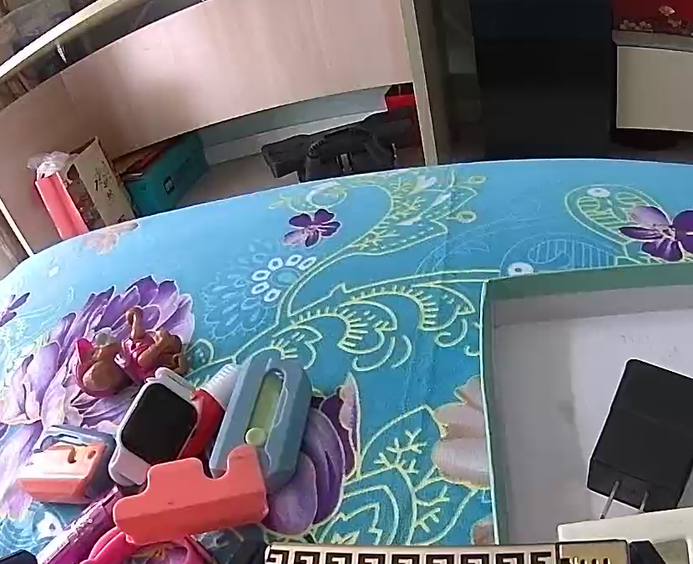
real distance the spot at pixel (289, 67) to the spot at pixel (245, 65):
0.133 m.
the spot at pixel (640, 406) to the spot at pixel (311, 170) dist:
1.052 m.
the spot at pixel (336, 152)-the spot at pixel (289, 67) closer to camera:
The spot at pixel (336, 152).
